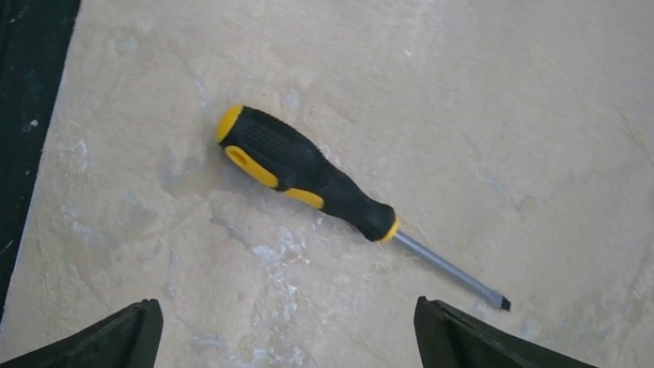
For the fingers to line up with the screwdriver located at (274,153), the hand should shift 0.5 cm to the left.
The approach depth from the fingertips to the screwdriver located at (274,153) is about 8.3 cm.
